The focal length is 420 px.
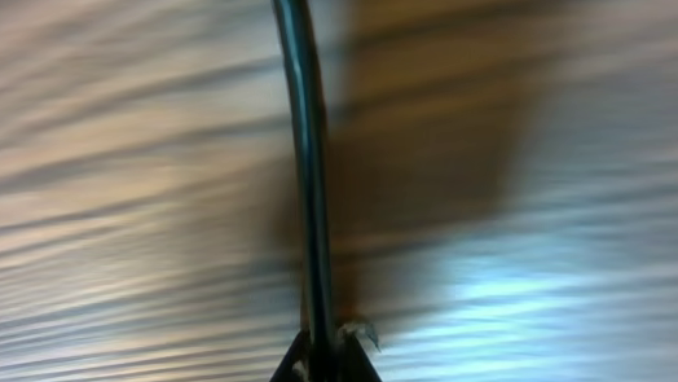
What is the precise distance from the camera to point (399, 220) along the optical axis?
82mm

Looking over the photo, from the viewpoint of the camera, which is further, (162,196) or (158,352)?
(158,352)

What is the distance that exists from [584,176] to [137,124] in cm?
8.3

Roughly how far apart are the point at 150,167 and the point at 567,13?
0.08 meters

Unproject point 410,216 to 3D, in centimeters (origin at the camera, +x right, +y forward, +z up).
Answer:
(1.4, 8.2, -0.5)

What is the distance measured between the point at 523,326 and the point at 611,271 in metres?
0.02

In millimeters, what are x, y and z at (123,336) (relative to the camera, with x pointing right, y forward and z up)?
(-58, 110, -39)

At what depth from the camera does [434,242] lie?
3.27 inches

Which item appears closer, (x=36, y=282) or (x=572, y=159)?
(x=572, y=159)

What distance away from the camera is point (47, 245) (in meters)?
0.10

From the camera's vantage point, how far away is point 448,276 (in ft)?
0.28

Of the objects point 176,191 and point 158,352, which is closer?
point 176,191

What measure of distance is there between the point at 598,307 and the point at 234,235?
7.6 cm

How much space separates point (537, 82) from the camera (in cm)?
6.8

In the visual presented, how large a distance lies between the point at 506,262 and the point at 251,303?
2.24 inches

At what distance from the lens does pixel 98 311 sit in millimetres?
107

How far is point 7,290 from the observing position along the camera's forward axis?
0.11m

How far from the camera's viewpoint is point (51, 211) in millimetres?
96

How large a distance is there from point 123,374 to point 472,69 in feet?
0.40

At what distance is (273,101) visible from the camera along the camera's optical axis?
76 mm

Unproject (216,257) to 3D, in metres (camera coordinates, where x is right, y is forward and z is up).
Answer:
(-0.027, 0.093, -0.015)
